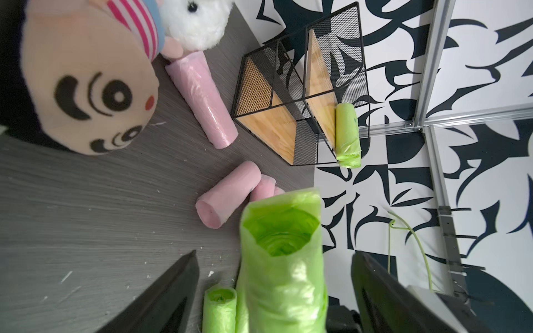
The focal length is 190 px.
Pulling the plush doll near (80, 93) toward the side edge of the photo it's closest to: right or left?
left

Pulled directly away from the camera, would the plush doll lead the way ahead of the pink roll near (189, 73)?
no

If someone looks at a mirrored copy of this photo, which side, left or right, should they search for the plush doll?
right

